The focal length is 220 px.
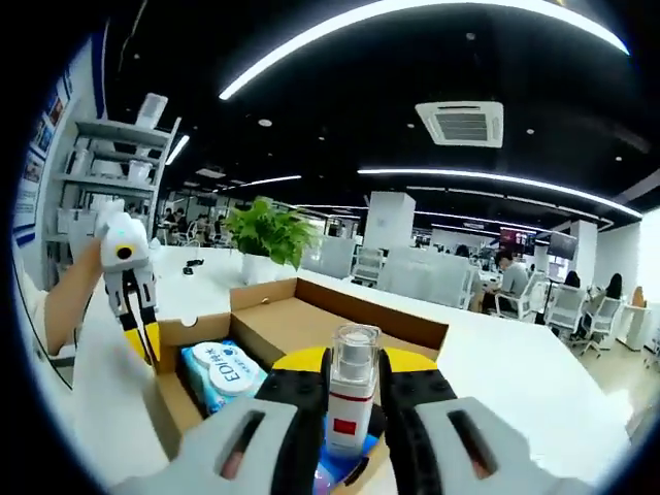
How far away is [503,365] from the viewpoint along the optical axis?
36.5 cm

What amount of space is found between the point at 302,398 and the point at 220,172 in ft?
19.063

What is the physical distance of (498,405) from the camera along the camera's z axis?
0.229 metres

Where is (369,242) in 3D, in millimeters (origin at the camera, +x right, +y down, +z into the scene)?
(550, -222, 5514)

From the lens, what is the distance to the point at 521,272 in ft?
6.139

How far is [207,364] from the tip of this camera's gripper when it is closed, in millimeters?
212

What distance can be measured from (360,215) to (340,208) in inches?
19.02

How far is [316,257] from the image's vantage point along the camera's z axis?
2090 mm

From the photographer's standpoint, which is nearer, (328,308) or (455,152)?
(328,308)

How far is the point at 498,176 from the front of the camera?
9.216 ft

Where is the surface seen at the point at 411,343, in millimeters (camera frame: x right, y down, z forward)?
(93, 134, 286)

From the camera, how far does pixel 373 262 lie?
3.439 meters

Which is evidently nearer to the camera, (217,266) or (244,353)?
(244,353)

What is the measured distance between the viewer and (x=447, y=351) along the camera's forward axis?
460mm

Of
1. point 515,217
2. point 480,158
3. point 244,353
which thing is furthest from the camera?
point 515,217

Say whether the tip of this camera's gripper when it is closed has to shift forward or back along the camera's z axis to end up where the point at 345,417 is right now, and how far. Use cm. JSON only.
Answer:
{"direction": "back", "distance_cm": 3.6}

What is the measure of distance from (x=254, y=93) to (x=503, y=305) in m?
3.951

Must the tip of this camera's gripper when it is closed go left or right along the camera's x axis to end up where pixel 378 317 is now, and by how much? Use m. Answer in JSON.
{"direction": "right", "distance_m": 0.037}

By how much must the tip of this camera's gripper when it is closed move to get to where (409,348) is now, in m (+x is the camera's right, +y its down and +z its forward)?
(0.075, 0.079, 0.145)

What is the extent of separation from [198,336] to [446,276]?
1.043 m

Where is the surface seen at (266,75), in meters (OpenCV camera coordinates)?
(-0.938, -2.024, 1.754)

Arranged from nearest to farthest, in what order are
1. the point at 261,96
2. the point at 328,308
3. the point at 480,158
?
1. the point at 328,308
2. the point at 261,96
3. the point at 480,158

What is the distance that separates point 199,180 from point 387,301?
5662 mm

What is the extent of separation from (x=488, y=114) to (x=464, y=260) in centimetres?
175.8

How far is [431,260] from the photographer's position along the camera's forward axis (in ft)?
3.531

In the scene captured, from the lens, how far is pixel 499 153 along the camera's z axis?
89.56 inches

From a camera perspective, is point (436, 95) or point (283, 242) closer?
point (283, 242)
